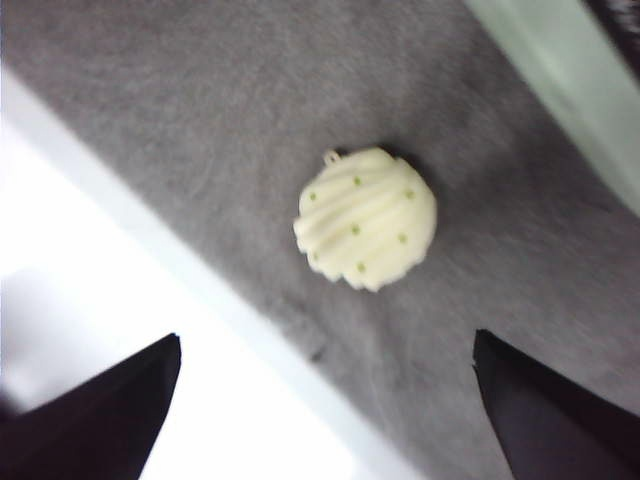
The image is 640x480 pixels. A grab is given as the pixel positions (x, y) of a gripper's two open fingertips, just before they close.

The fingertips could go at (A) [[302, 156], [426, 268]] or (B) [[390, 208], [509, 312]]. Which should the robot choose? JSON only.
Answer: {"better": "A", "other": "finger_hits_object"}

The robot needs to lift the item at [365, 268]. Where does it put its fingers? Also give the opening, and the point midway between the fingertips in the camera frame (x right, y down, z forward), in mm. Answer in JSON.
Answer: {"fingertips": [[275, 242], [452, 180]], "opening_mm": 80, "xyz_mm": [15, -11, 193]}

